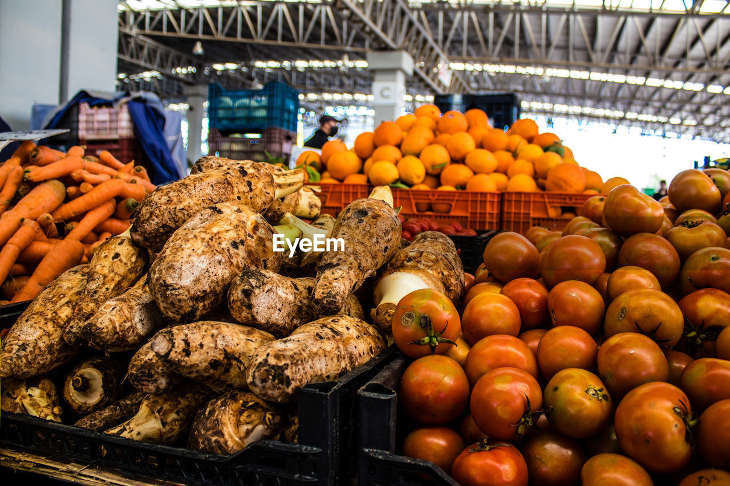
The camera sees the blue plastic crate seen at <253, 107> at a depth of 3.86 m.
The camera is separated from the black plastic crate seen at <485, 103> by 3.73 m.
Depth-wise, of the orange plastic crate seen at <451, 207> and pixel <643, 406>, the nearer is pixel <643, 406>.
